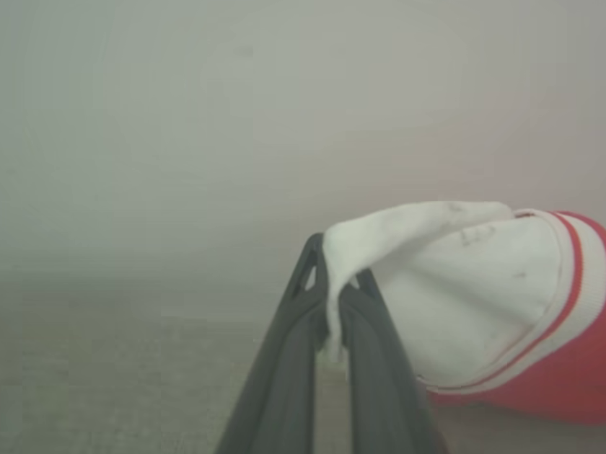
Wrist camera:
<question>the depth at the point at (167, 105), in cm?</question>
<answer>29.5 cm</answer>
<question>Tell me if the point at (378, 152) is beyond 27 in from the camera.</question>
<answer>no</answer>
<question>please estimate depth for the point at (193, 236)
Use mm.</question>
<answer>364 mm</answer>
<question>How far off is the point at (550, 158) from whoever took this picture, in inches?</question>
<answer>11.0 in</answer>
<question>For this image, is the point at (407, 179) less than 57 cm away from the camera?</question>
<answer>yes</answer>
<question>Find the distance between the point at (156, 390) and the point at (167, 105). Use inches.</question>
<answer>8.4 in</answer>
